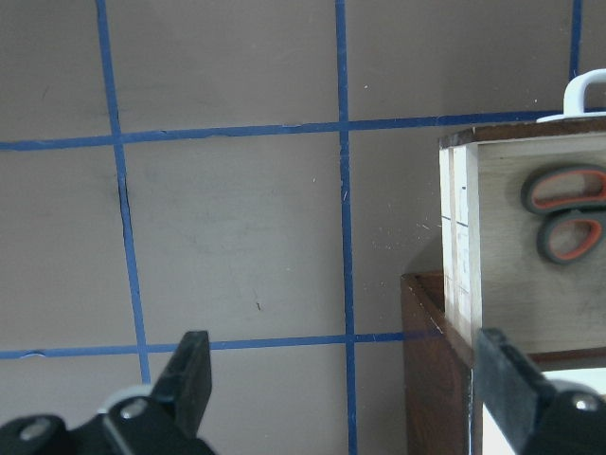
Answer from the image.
Which direction along each gripper axis, and how far, to get the fingertips on the scissors at x=569, y=193? Reply in plain English. In the tool frame, the scissors at x=569, y=193 is offset from the fingertips by 193 millimeters right, 23 millimeters up and 211 millimeters forward.
